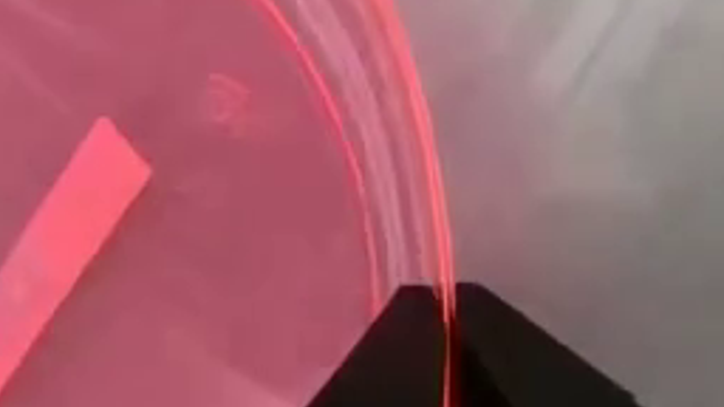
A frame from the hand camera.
What's the camera's distance to the surface at column 24, row 108? I need it in mm. Just the number.
Answer: 148
Let me know the depth of the surface at column 66, row 63. I need it in mm. Just the number.
Answer: 144
How far do you reckon the surface at column 24, row 108 is from the surface at column 253, row 74? I need it in mm. Just the number.
Answer: 43
